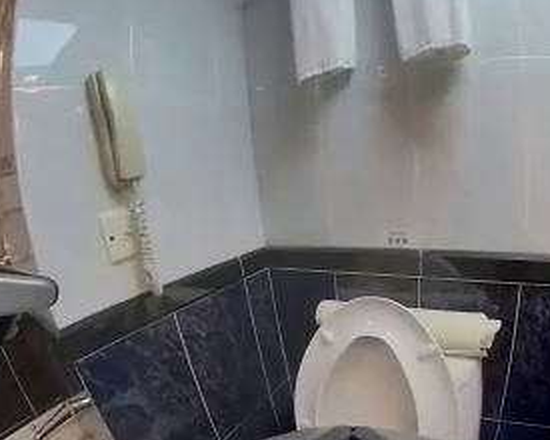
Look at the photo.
<question>I'd like the distance from the camera to pixel (275,399). (Unit: m) Number only.</question>
<answer>0.911</answer>
<question>Say the depth of pixel (279,203). (Unit: m) Number only.</question>
<answer>0.861</answer>
<question>What depth does the camera see pixel (323,255) at (m)? Number only.</question>
<answer>0.796</answer>
